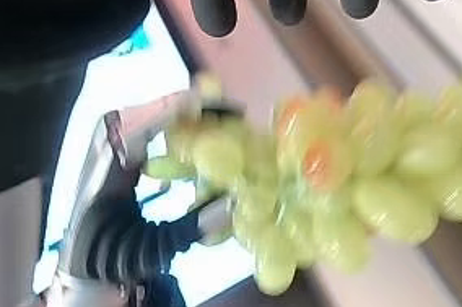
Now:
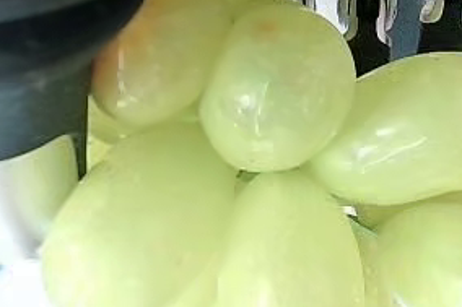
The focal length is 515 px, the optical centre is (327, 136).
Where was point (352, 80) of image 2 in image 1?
moved
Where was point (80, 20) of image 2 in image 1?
on the gripper
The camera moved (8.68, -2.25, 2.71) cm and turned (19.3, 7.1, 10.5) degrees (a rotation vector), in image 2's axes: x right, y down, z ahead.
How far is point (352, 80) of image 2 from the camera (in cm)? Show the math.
Same point in image 1: it moved, so can't triangulate
Depth ≈ 8.2 cm
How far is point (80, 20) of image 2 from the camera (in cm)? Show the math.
Same point in image 1: it moves with the camera, so can't triangulate
Depth ≈ 5.7 cm
